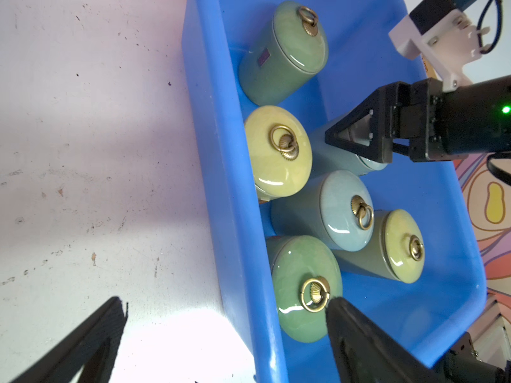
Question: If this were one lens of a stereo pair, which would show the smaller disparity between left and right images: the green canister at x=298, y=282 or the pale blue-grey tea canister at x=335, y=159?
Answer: The pale blue-grey tea canister

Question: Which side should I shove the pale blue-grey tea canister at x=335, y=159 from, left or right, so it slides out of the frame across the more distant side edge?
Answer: Right

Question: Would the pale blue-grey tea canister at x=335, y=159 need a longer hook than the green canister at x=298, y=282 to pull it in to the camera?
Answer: Yes

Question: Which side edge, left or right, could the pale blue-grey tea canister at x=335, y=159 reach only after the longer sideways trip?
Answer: Left

